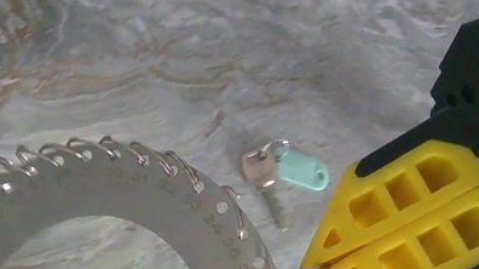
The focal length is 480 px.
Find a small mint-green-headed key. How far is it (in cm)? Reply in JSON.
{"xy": [299, 170], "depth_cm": 31.7}
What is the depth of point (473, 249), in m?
0.135
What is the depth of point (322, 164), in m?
0.332
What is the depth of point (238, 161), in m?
0.292
